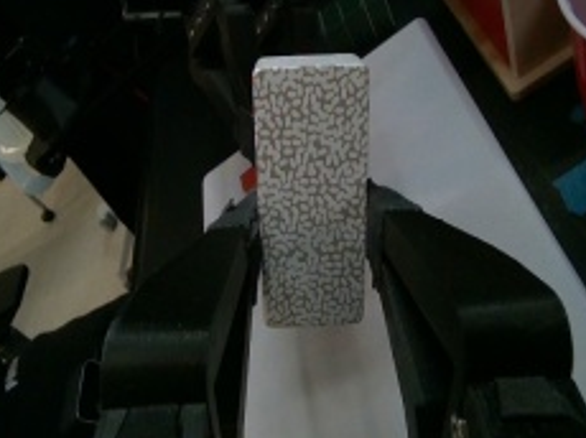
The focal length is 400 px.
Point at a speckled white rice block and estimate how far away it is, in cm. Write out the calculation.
Location: (312, 113)
Edges: (258, 189), (365, 189)
Size in pixels = 365 - 258 = 107 px
Real size ~ 3.4 cm
Distance = focal length * real size / size in pixels = 400 * 3.4 / 107 = 12.7 cm
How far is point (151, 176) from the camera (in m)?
0.534
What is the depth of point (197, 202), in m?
0.453
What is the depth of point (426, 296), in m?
0.090
